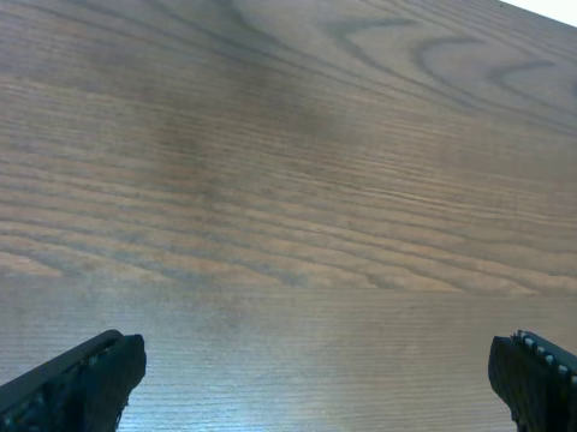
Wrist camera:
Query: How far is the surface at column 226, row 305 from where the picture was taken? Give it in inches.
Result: 12.4 inches.
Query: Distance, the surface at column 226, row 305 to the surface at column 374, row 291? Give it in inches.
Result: 5.2 inches.
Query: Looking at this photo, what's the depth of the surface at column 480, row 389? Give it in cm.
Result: 36.3 centimetres.
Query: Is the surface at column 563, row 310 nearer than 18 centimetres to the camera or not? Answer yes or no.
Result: No.
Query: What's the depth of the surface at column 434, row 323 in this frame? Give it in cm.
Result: 36.1 centimetres.
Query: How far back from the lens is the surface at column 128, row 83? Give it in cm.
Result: 32.2 centimetres.
